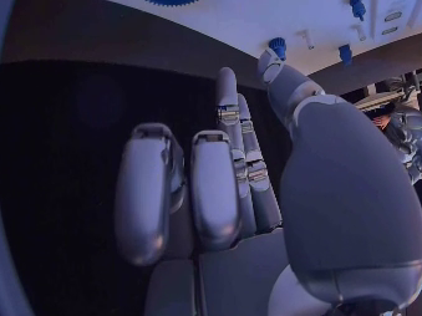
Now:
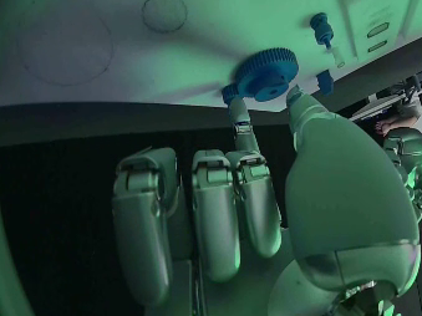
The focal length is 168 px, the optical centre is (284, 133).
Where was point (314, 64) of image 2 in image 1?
[341, 36]
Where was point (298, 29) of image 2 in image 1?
[341, 3]
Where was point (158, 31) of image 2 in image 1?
out of view
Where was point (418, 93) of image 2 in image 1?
[417, 93]
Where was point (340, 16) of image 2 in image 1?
[369, 1]
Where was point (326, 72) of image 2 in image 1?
[347, 46]
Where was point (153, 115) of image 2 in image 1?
[199, 55]
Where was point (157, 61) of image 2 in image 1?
out of view
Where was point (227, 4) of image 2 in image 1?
out of view
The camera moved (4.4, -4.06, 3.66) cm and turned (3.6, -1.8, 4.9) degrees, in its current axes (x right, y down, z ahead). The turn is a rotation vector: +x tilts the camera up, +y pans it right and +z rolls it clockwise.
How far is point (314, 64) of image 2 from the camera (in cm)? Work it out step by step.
In image 1: (341, 36)
Lens distortion: too large to triangulate
Estimated depth ≈ 18.4 cm
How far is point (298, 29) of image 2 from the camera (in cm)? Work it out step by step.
In image 1: (341, 3)
Lens distortion: too large to triangulate
Estimated depth ≈ 11.7 cm
